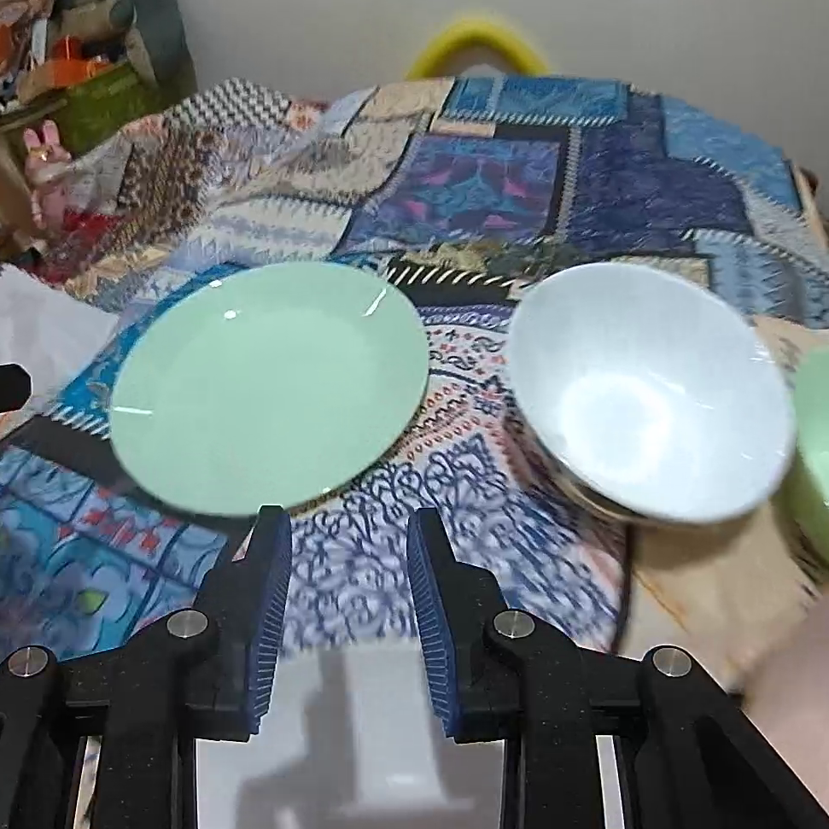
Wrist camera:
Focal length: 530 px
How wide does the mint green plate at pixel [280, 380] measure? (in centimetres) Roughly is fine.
18 centimetres
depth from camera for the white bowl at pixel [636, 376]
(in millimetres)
248 millimetres
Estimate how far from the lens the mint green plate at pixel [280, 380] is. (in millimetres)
301 millimetres
